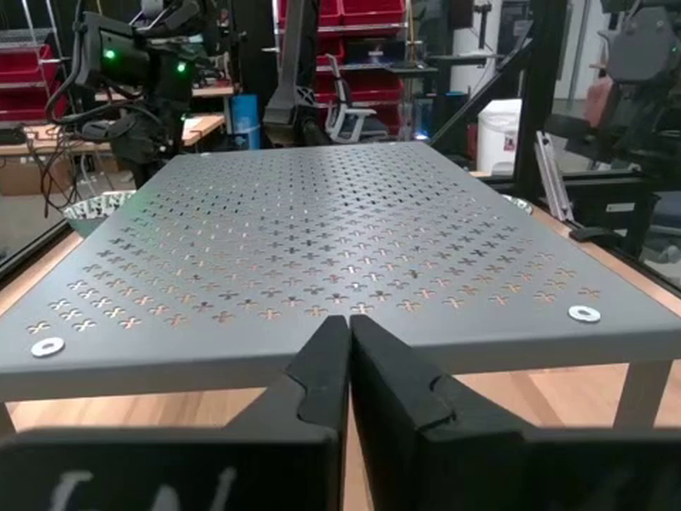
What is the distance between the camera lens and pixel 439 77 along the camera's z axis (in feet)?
13.333

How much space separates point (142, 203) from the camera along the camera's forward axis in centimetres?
27.8

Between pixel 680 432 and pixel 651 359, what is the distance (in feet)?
0.429

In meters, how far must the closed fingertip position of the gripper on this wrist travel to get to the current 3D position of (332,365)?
0.033

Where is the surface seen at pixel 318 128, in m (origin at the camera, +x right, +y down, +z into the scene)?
(-0.035, -0.192, 0.698)

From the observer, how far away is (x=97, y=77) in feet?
1.586

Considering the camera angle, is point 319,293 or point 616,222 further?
point 616,222

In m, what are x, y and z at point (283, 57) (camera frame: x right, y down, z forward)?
(-0.088, -0.299, 0.691)

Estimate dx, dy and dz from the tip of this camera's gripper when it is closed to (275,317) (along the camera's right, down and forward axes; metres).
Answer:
(-0.024, 0.000, 0.043)

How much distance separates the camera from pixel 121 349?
13.8 centimetres

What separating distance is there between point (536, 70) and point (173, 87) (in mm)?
545

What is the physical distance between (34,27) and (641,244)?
597.7 cm

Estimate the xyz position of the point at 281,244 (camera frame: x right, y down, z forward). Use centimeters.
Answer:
(-2.8, -0.5, 21.1)

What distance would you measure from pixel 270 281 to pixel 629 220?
2.730ft

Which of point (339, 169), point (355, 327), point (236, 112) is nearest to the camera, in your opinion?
point (355, 327)

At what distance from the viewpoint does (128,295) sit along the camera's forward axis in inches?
6.68

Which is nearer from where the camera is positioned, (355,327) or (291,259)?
(355,327)

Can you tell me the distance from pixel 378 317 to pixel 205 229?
120mm

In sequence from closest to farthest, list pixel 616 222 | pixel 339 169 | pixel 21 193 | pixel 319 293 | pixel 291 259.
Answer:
pixel 319 293, pixel 291 259, pixel 339 169, pixel 616 222, pixel 21 193

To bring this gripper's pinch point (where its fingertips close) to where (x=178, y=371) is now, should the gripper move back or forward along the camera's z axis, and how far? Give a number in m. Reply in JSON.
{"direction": "forward", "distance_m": 0.024}

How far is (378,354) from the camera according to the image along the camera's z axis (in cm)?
8.1

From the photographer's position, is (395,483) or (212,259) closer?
(395,483)

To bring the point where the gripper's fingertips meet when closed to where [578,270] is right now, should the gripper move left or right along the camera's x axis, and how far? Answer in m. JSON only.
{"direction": "right", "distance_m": 0.088}

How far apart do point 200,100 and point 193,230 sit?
474.3 centimetres

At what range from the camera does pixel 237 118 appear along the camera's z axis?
4.540 m

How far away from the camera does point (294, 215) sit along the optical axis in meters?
0.248

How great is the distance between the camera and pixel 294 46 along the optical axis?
0.672 metres
